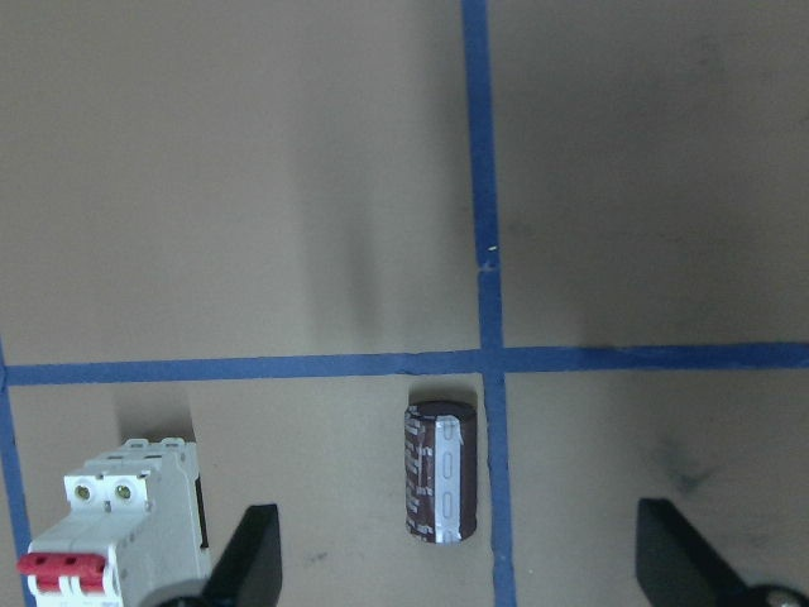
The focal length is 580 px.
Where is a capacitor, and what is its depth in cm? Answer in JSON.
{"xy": [439, 426], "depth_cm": 23.8}
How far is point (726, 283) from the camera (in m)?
0.238
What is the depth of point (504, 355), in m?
0.254
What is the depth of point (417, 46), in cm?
24.2
